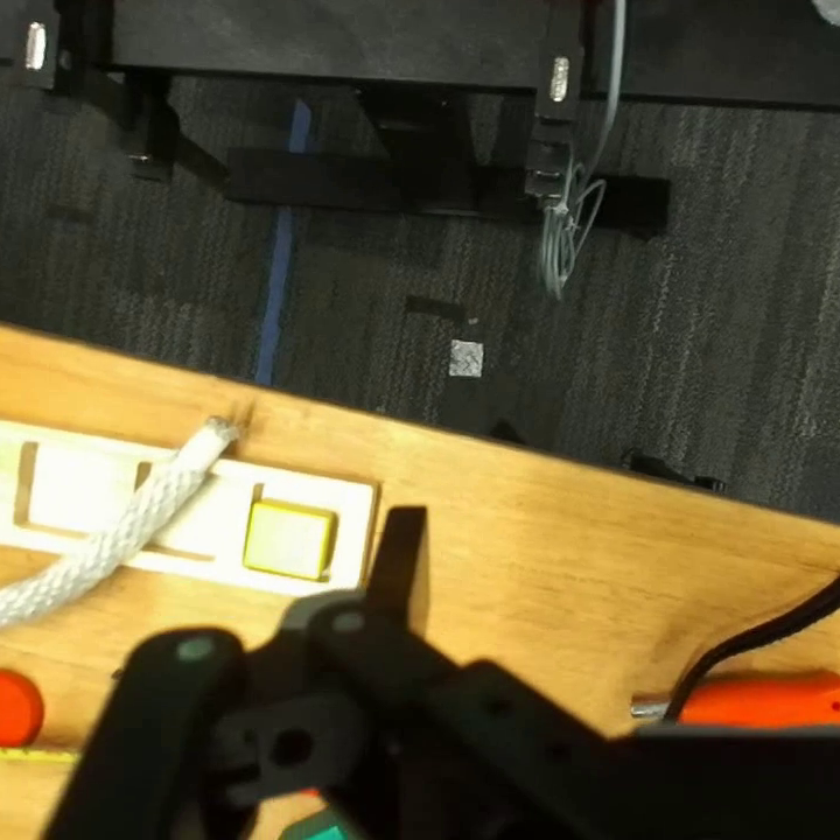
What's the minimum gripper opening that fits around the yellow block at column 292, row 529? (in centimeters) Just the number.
3.6
